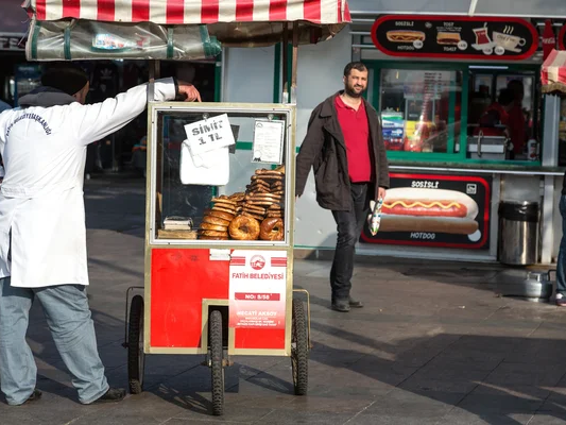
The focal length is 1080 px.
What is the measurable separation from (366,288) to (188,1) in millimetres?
4956

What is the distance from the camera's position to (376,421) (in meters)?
5.83

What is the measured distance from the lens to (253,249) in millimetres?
6117

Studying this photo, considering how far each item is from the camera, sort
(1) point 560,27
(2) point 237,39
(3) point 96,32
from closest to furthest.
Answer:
(3) point 96,32 < (2) point 237,39 < (1) point 560,27

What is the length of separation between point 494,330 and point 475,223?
138 inches

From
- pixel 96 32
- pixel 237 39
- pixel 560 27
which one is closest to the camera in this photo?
pixel 96 32

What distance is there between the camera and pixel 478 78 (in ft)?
39.7

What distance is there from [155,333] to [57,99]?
1.44 meters

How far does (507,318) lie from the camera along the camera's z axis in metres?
8.97

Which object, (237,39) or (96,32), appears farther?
(237,39)

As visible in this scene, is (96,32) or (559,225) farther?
(559,225)

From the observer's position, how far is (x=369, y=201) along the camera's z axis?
358 inches

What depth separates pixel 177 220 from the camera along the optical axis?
626cm

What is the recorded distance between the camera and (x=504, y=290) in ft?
33.9

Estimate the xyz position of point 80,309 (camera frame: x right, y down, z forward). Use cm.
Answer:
(-114, 55, 604)

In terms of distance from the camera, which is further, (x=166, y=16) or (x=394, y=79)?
(x=394, y=79)

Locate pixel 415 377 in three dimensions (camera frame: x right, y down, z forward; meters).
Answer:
(0.85, 1.06, 6.88)

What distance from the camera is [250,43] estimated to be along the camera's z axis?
299 inches

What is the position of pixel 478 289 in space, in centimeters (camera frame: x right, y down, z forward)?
(189, 74, 1040)

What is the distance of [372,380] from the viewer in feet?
22.3

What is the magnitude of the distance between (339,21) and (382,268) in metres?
5.78

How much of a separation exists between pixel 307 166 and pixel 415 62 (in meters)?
3.78

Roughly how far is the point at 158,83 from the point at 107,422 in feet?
6.19
